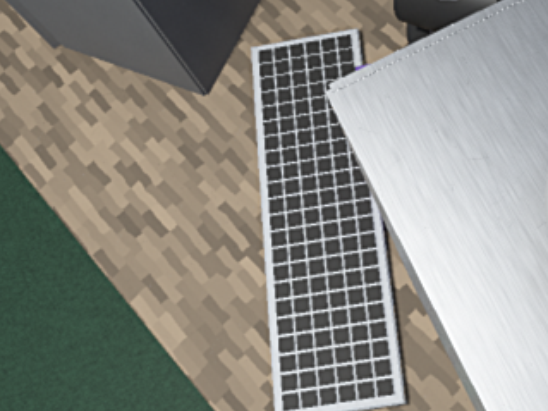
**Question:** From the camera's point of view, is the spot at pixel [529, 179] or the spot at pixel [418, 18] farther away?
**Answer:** the spot at pixel [418, 18]

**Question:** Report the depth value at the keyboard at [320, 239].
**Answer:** roughly 886 mm

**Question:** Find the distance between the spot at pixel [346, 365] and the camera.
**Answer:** roughly 830 mm

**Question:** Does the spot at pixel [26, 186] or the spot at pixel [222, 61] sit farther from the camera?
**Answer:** the spot at pixel [26, 186]

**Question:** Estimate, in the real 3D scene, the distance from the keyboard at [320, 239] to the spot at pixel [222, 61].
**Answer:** roughly 263 mm

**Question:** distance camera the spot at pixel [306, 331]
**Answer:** roughly 856 mm

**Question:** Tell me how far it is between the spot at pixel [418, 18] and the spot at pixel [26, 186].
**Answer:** roughly 1149 mm

